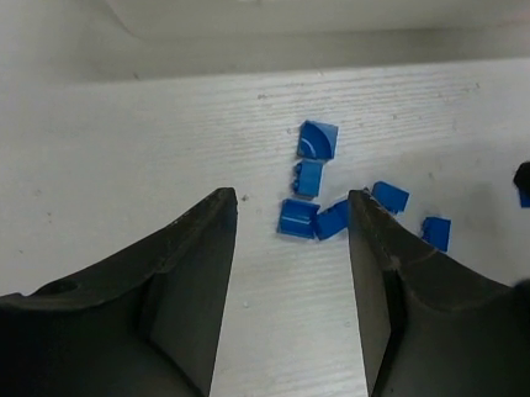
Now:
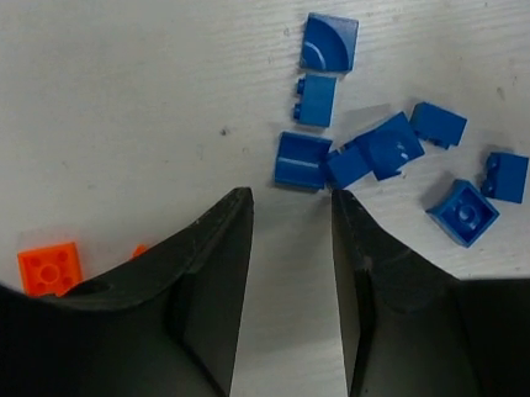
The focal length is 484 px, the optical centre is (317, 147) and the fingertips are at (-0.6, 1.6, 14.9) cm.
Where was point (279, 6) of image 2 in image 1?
[284, 114]
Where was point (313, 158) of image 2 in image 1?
[306, 217]
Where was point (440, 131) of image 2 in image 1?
[391, 201]
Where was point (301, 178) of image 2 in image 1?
[297, 231]
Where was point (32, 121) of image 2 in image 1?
[108, 186]
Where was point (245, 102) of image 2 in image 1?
[260, 178]
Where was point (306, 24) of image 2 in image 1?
[302, 126]
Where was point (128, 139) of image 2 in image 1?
[176, 201]
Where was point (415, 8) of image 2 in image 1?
[374, 118]
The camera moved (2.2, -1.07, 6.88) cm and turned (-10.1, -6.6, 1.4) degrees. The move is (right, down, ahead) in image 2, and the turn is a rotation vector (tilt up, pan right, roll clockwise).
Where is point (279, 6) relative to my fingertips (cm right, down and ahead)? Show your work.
In image 1: (284, 114)
Lens distortion: small
Without the rotation = (284, 114) rotated by (10.1, 6.6, -1.4) degrees = (338, 26)
Parallax in x = 338 - 279 = 59 px
Pixels from centre = 338 - 317 = 21 px
Depth = (focal length · move right - pixels from centre · move ahead) / parallax = (484 · 2.2 - 21 · 6.88) / 59 = (1064.8 - 144.48) / 59 = 920.32 / 59 = 15.6 cm
Right of the camera = (x - centre x) · depth / focal length = (279 - 317) · 15.6 / 484 = -1.2 cm
Down from the camera = (y - centre y) · depth / focal length = (6 - 147) · 15.6 / 484 = -4.5 cm
Offset = (right, down, depth) - fingertips = (-1.2, -4.5, 15.6) - (-0.6, 1.6, 14.9) = (-0.6, -6.1, 0.7) cm
If I closed now, would that point be between the fingertips? no
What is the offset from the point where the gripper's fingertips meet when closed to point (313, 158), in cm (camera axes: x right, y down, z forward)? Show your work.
In image 1: (306, 217)
Lens distortion: small
Without the rotation = (306, 217) rotated by (10.1, 6.6, -1.4) degrees = (363, 131)
Parallax in x = 363 - 313 = 50 px
Pixels from centre = 363 - 317 = 46 px
Depth = (focal length · move right - pixels from centre · move ahead) / parallax = (484 · 2.2 - 46 · 6.88) / 50 = (1064.8 - 316.48) / 50 = 748.32 / 50 = 15.0 cm
Right of the camera = (x - centre x) · depth / focal length = (313 - 317) · 15.0 / 484 = -0.1 cm
Down from the camera = (y - centre y) · depth / focal length = (158 - 147) · 15.0 / 484 = 0.3 cm
Offset = (right, down, depth) - fingertips = (-0.1, 0.3, 15.0) - (-0.6, 1.6, 14.9) = (0.5, -1.3, 0.1) cm
If I closed now, would that point be between the fingertips? maybe
